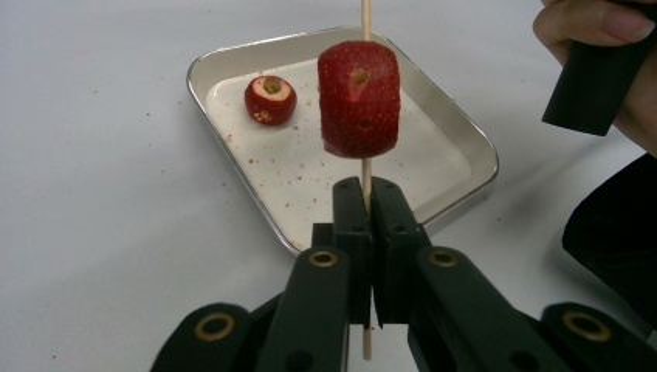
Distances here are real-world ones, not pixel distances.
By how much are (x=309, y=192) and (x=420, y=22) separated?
231mm

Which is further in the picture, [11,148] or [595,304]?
[595,304]

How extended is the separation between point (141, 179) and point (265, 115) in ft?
0.23

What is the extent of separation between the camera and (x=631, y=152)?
27.5cm

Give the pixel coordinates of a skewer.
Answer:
[366,166]

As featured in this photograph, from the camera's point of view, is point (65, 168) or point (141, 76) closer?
point (65, 168)

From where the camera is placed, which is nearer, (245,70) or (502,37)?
(245,70)

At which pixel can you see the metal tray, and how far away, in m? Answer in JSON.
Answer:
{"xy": [465, 152], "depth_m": 0.221}

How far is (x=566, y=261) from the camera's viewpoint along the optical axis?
7.77 inches

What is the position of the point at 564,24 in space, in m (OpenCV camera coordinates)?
(0.089, -0.061, 0.126)

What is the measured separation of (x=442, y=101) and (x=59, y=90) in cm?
22.7

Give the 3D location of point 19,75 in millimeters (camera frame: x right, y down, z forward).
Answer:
(-166, -60, 180)

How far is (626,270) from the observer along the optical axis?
15.7 cm

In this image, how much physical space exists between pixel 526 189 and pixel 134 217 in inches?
9.11

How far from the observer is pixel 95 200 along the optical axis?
6.00 inches

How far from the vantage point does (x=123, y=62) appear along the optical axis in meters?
0.20

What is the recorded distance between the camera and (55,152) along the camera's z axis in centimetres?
16.1

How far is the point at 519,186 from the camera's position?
223 millimetres

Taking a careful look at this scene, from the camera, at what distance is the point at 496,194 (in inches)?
8.43
